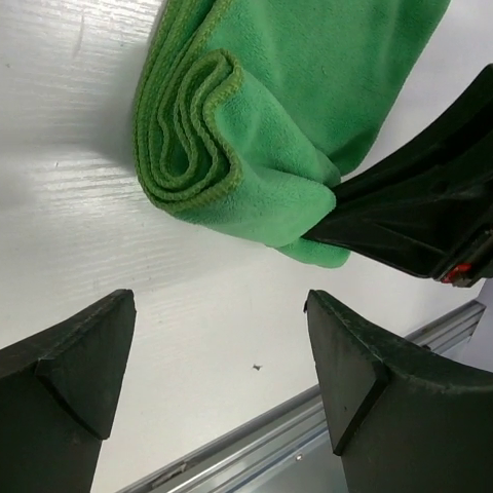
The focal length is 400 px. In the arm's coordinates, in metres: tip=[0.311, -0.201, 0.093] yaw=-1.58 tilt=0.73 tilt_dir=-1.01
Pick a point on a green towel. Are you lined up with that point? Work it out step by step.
Green towel: pixel (266, 97)
Going straight down, the gripper lands at: (127, 221)
Error right in the picture: about 0.055 m
Error up in the picture: about 0.061 m
Picture right, in the arm's axes = (cos(yaw), sin(yaw)) = (cos(-1.58), sin(-1.58)) = (-0.009, -1.000)
Picture up, in the arm's axes = (-sin(yaw), cos(yaw)) = (1.000, -0.009)
Move = error right * picture right + error up * picture up = 0.055 * (-0.009, -1.000) + 0.061 * (1.000, -0.009) = (0.061, -0.056) m
Goal = tip + move = (0.311, -0.201) + (0.061, -0.056) = (0.372, -0.257) m
Distance to move = sqrt(0.061^2 + (-0.056)^2) = 0.083 m
Lined up (within 0.02 m)? 0.083 >= 0.02, so no
